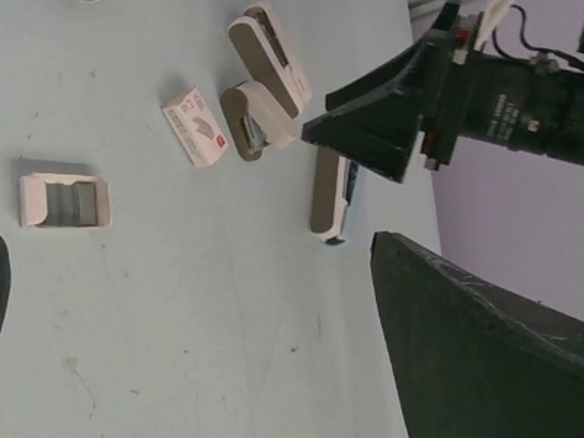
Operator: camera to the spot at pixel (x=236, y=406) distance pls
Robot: 0.488 m
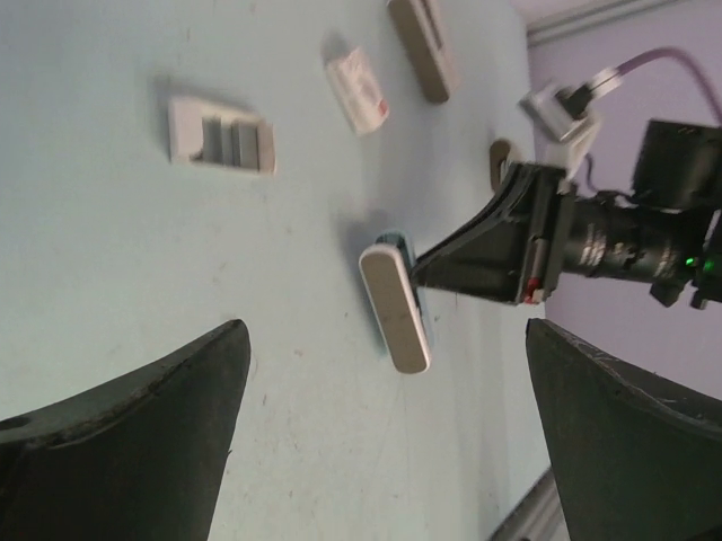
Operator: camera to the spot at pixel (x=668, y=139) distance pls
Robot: 0.314 m
